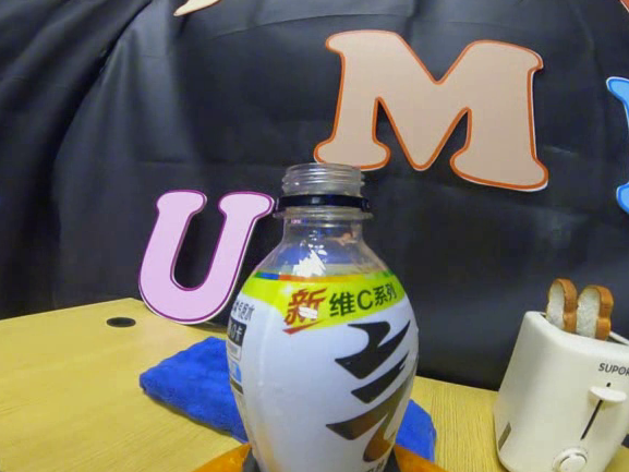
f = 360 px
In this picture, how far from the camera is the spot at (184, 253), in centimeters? Approximately 68.9 cm.
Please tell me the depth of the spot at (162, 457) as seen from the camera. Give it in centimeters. Around 21.2 cm.
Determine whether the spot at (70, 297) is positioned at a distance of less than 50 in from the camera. Yes
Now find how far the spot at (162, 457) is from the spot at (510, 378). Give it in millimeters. Estimated: 383 mm.
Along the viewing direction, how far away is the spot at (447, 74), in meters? Somewhere near 0.511 m.
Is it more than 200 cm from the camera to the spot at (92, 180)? No
